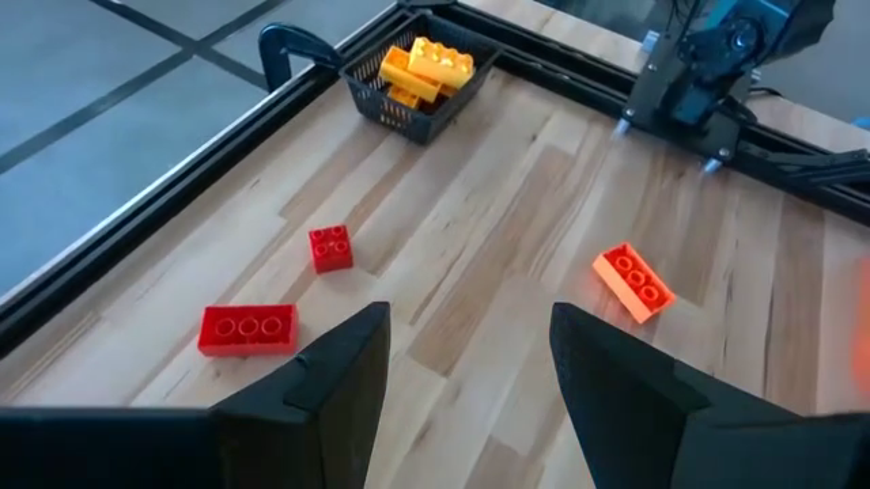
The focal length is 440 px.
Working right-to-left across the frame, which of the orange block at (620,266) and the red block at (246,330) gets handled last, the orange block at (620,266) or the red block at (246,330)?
the red block
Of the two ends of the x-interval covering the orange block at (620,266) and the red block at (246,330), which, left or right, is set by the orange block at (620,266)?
right
